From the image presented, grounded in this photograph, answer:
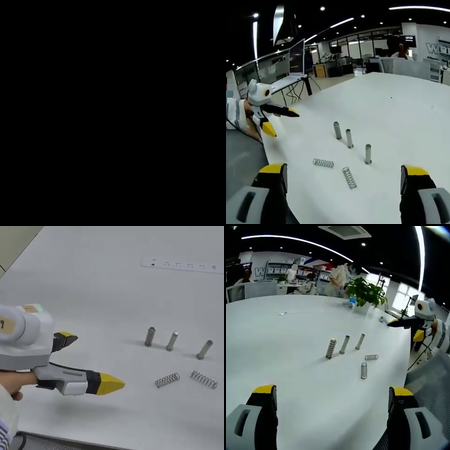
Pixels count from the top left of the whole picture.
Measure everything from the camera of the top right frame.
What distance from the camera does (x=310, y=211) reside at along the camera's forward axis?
5.95 inches

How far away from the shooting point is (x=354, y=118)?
1.386ft

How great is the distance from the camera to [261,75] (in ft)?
15.558

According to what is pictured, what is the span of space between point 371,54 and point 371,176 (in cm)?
617.3

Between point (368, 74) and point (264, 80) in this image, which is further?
point (264, 80)

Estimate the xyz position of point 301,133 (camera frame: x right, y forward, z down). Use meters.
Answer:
(-0.137, 0.395, 0.076)

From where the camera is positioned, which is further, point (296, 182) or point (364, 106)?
point (364, 106)

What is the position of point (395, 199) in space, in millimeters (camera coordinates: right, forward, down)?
(108, 144, 165)

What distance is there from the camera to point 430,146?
0.222 m

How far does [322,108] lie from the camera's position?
550mm

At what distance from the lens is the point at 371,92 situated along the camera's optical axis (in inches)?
24.66

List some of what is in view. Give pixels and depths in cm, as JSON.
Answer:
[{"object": "springs", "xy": [322, 163], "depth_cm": 26.1}]

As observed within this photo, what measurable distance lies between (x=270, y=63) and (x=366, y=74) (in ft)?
19.378

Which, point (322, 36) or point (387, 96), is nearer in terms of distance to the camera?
point (387, 96)

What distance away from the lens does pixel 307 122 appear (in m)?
0.455

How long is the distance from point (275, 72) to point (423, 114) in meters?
6.338

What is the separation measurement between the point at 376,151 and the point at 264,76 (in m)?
6.378

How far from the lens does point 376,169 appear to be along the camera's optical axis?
0.718ft
